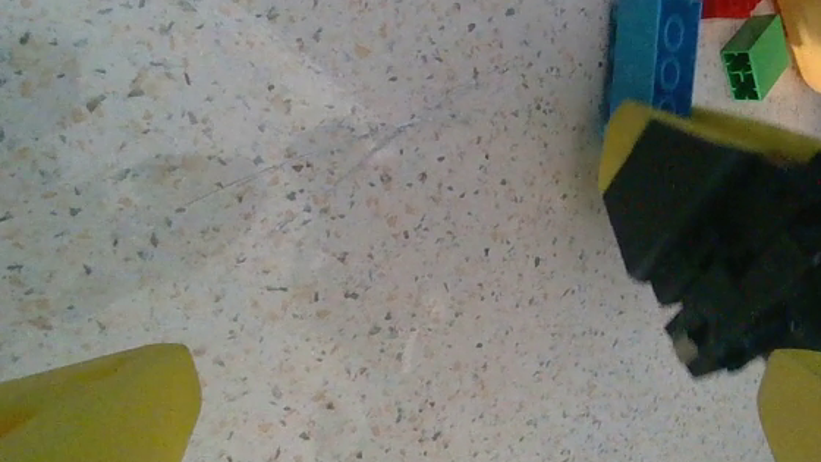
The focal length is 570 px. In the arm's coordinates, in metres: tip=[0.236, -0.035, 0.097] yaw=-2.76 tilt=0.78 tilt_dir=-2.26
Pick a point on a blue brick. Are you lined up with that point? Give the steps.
Blue brick: pixel (656, 24)
Going straight down, the gripper lands at: (273, 259)
Offset right in the image ≈ 0.143 m
Offset up in the image ≈ 0.073 m
Image right, in the arm's axes = (cos(yaw), sin(yaw)) = (cos(-2.76), sin(-2.76)) = (-0.928, -0.372)
Image up, in the arm's axes = (-sin(yaw), cos(yaw)) = (0.372, -0.928)
Move = offset right × image right + offset up × image up = 0.143 × (-0.928, -0.372) + 0.073 × (0.372, -0.928) = (-0.106, -0.121) m
Target = tip + move = (0.236, -0.035) + (-0.106, -0.121) = (0.130, -0.156) m
Length of the move = √((-0.106)² + (-0.121)²) = 0.161 m
Lined up (within 0.02 m)? 0.161 ≥ 0.02, so no
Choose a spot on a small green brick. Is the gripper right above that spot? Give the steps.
Small green brick: pixel (754, 57)
Going straight down, the gripper lands at: (273, 259)
Offset right in the image ≈ 0.243 m
Offset up in the image ≈ 0.063 m
Image right, in the arm's axes = (cos(yaw), sin(yaw)) = (cos(-2.76), sin(-2.76)) = (-0.928, -0.372)
Image up, in the arm's axes = (-sin(yaw), cos(yaw)) = (0.372, -0.928)
Move = offset right × image right + offset up × image up = 0.243 × (-0.928, -0.372) + 0.063 × (0.372, -0.928) = (-0.202, -0.149) m
Target = tip + move = (0.236, -0.035) + (-0.202, -0.149) = (0.034, -0.184) m
Length of the move = √((-0.202)² + (-0.149)²) = 0.251 m
Lined up (within 0.02 m)? 0.251 ≥ 0.02, so no
